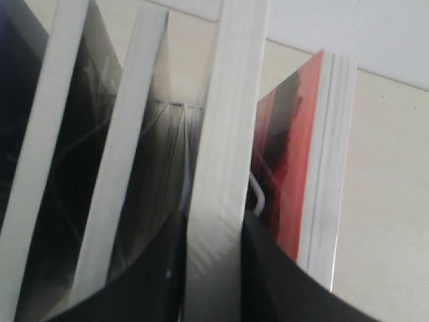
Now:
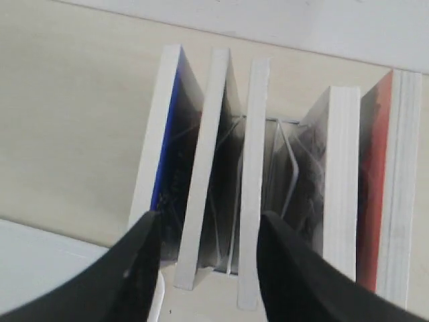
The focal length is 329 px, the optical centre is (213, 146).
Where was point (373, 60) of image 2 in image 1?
[290, 45]
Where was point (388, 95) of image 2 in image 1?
[313, 85]
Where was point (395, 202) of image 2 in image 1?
[315, 234]
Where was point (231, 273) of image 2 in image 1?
hidden
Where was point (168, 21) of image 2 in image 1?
out of view
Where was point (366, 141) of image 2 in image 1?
[282, 145]
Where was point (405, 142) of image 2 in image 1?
[332, 151]
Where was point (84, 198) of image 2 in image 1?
out of view
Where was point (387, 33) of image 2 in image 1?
[308, 13]
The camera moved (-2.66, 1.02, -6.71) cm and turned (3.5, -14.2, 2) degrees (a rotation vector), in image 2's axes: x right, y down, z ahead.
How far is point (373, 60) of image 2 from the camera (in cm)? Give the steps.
In image 1: (290, 45)
Lens distortion: small
Corrected for the turn = (290, 45) rotated by (-3.5, 14.2, -2) degrees = (377, 54)
Disparity in y = 54 − 60 = -6 px, too small to triangulate
Depth ≈ 41.5 cm
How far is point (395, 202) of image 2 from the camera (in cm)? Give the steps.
In image 1: (315, 234)
Lens distortion: small
Corrected for the turn = (315, 234) rotated by (-3.5, 14.2, -2) degrees = (421, 263)
Disparity in y = 263 − 202 = 61 px
Pixels from centre = 263 − 146 = 117 px
Depth = (focal length × move down − pixels from centre × move ahead) ÷ disparity = (329 × 1.02 − 117 × (-6.71)) ÷ 61 = (335.58 − (-785.07)) ÷ 61 = 1120.65 ÷ 61 = 18.4 cm
